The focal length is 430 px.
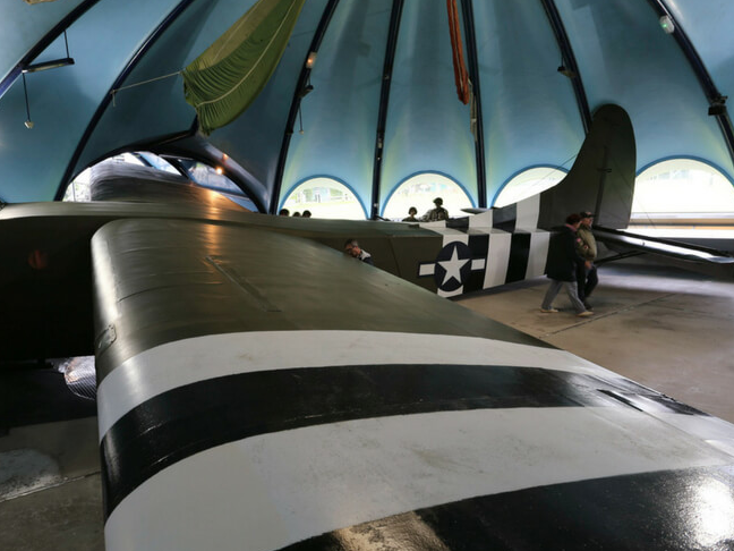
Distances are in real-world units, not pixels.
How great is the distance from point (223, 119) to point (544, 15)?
11.2 meters

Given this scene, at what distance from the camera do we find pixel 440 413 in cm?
107

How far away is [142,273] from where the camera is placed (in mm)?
2105

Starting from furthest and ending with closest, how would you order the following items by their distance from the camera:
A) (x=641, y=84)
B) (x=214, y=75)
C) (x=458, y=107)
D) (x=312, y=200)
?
(x=312, y=200) → (x=458, y=107) → (x=641, y=84) → (x=214, y=75)

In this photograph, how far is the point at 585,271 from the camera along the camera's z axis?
6.54 metres

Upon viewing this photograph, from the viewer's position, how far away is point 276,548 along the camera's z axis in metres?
0.58

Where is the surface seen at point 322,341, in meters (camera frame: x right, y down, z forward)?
(-0.16, 0.23, 1.48)

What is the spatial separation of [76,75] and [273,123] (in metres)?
6.56

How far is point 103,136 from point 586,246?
47.1 ft

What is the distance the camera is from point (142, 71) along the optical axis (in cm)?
1254

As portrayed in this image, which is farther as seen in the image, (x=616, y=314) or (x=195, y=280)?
(x=616, y=314)

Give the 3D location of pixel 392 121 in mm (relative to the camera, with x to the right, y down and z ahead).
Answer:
(1012, -6301, 17866)

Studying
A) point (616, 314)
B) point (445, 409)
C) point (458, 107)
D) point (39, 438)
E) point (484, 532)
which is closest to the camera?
point (484, 532)

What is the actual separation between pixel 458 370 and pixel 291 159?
1791 cm

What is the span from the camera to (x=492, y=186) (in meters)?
18.4

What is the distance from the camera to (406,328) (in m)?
1.86

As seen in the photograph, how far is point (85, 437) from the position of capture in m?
3.15

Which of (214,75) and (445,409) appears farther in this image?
(214,75)

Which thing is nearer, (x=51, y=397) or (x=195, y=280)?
(x=195, y=280)

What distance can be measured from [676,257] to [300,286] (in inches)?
243

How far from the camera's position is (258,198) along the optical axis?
17935 mm

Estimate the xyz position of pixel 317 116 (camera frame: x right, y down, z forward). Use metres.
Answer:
(-2.00, -6.33, 17.19)

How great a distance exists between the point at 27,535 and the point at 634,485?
2.87 meters
